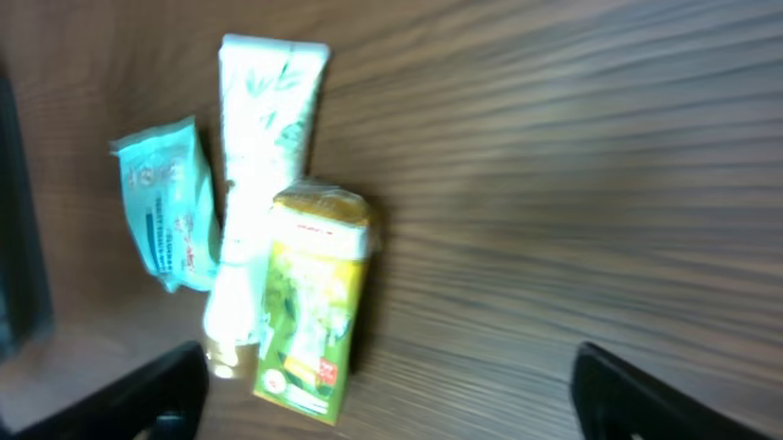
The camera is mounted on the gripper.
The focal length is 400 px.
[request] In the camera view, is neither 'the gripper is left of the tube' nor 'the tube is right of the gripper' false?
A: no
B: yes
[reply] A
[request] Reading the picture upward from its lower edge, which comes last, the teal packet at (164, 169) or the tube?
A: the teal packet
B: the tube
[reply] B
